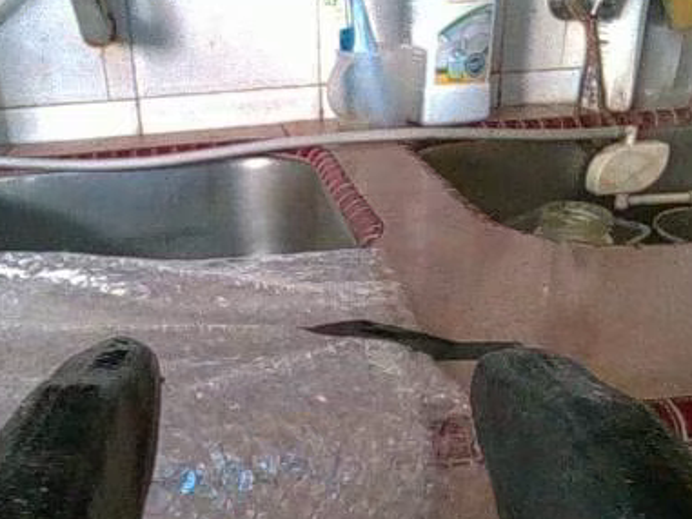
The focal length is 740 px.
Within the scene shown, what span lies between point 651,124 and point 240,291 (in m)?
0.57

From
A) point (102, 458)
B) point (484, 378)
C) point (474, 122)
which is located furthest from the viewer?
point (474, 122)

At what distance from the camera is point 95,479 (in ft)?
0.21

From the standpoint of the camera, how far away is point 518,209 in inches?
30.25

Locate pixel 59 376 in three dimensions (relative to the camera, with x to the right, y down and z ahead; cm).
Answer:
(-3.3, 1.3, 7.9)

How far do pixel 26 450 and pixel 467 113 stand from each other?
0.71 meters

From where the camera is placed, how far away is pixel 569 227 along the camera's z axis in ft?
1.80

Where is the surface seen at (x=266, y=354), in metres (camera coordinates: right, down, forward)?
(-0.033, 0.039, 0.294)

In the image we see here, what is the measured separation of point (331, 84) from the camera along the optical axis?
690 mm

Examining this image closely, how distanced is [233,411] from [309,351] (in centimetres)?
4.8

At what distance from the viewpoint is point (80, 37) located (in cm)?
65.6

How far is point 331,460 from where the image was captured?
0.820 ft

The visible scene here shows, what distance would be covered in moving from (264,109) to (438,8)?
20.1 centimetres

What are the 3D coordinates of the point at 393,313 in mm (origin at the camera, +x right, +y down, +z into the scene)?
(21, 25, 340)

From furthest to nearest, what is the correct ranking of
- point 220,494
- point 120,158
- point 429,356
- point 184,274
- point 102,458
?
point 120,158
point 184,274
point 429,356
point 220,494
point 102,458

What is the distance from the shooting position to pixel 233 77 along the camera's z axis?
2.503 feet

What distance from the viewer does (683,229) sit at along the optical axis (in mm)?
762

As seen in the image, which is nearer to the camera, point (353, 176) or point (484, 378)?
point (484, 378)

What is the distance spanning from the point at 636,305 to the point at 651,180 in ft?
1.46

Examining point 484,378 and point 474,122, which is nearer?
point 484,378

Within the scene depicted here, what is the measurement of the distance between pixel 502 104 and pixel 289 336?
1.922 feet

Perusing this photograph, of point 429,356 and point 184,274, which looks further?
point 184,274

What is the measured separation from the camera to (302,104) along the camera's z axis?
78.7cm
